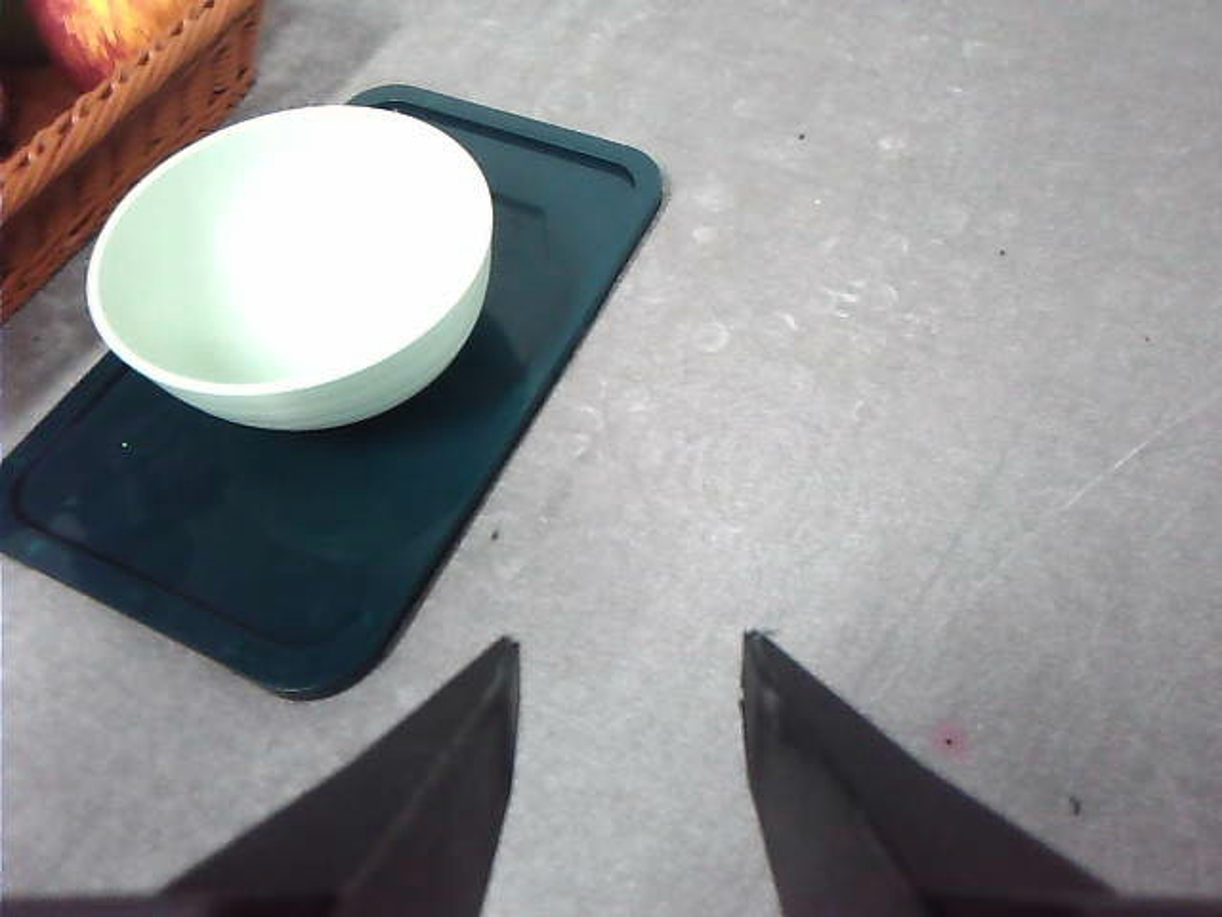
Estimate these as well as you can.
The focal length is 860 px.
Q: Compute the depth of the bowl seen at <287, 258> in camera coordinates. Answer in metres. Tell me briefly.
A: The z-distance from the camera to the bowl seen at <287, 258> is 0.339 m.
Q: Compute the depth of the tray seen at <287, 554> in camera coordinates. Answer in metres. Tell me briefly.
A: The z-distance from the camera to the tray seen at <287, 554> is 0.292 m.
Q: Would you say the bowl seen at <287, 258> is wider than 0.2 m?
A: no
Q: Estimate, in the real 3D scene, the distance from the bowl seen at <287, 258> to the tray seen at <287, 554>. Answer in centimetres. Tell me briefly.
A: The bowl seen at <287, 258> and the tray seen at <287, 554> are 12.1 cm apart.
